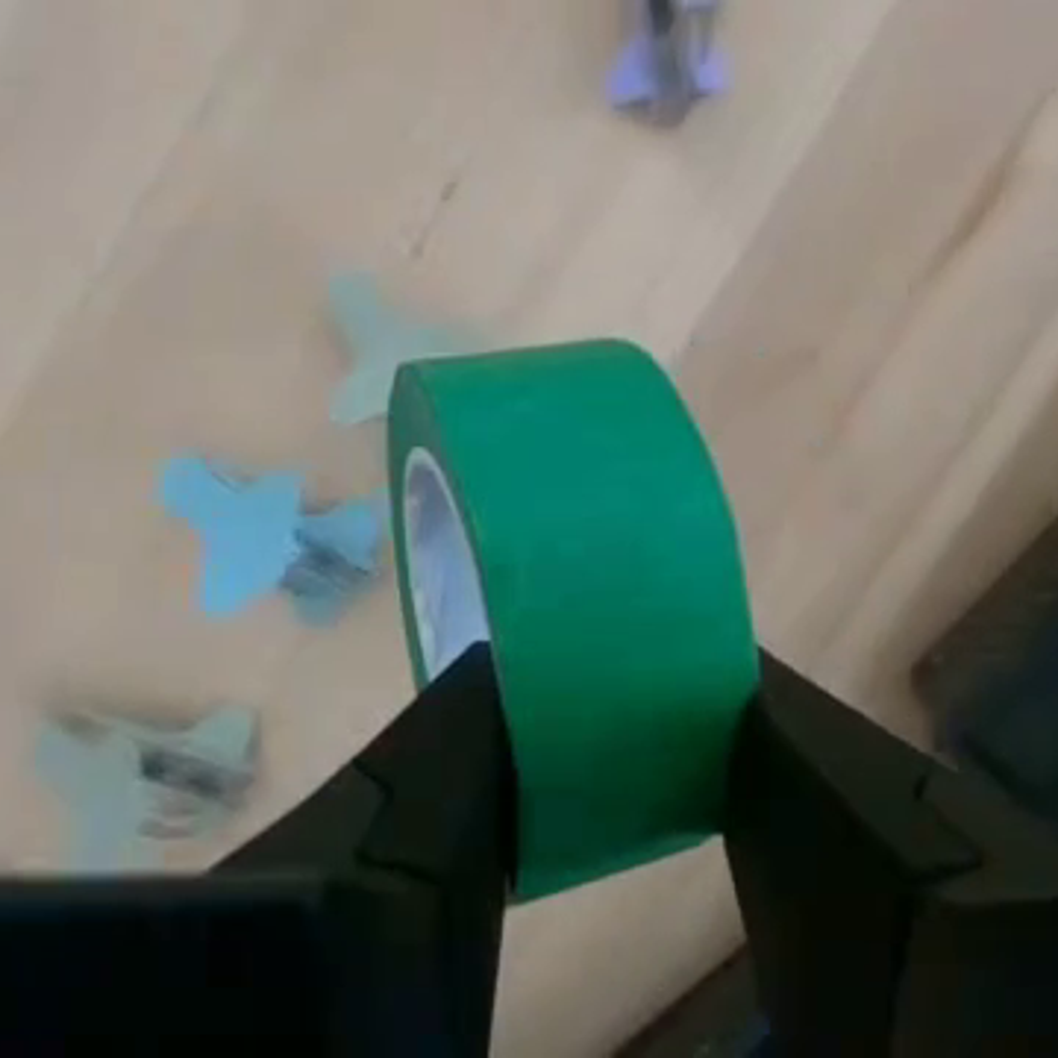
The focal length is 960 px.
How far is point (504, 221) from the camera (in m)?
0.251
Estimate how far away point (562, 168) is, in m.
0.251
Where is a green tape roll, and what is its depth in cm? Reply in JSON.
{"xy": [565, 533], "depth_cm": 8.7}
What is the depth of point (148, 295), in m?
0.246
